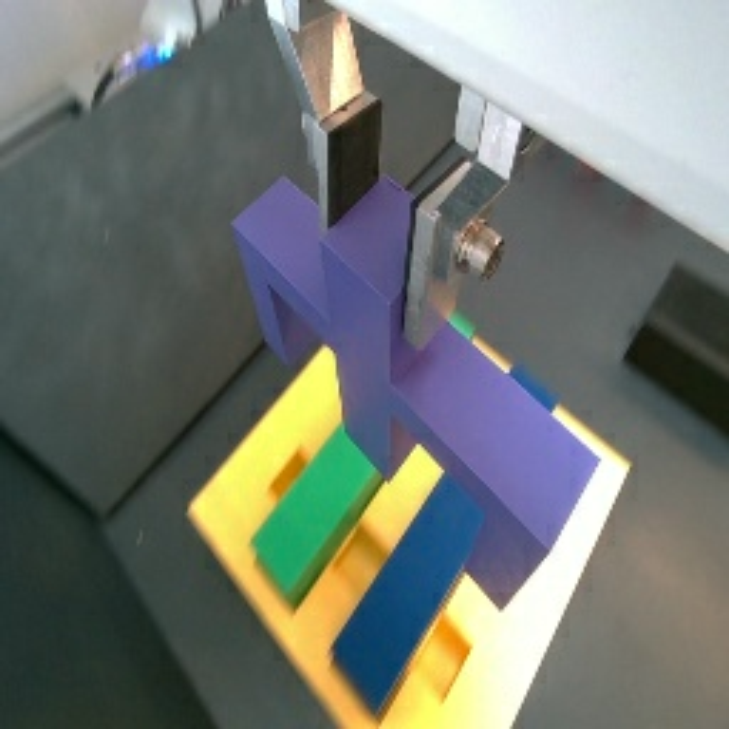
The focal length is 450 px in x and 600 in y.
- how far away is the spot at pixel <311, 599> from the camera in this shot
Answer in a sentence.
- Seen from the camera, the spot at pixel <311, 599> lies at a depth of 29.5 cm.
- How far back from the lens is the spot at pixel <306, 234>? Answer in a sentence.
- The spot at pixel <306, 234> has a depth from the camera of 20.6 cm.
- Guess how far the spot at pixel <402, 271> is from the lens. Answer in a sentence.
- The spot at pixel <402, 271> is at a depth of 14.5 cm.
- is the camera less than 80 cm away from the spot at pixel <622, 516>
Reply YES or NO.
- YES.
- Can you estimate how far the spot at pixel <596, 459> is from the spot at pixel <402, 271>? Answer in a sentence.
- From the spot at pixel <402, 271> to the spot at pixel <596, 459> it is 8.3 cm.
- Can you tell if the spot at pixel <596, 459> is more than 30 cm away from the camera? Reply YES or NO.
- NO.
